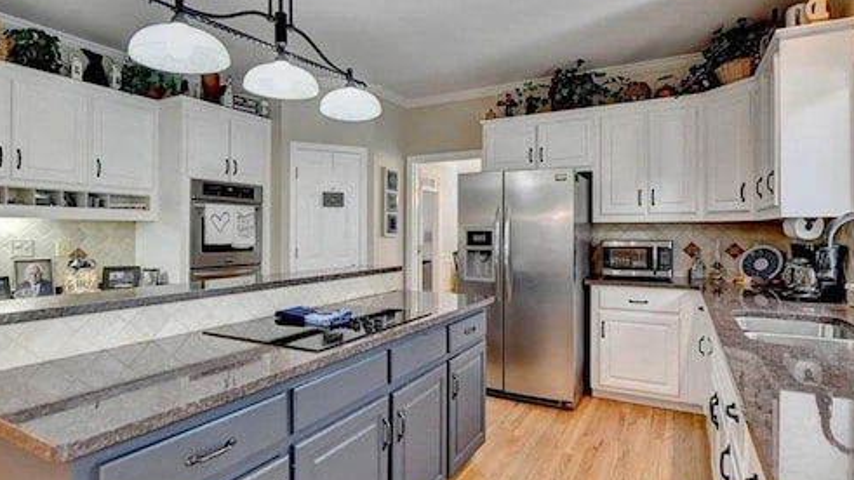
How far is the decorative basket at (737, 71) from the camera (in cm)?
333.0
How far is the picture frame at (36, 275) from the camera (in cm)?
331.1
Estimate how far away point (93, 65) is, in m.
3.48
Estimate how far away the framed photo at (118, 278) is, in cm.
360.9
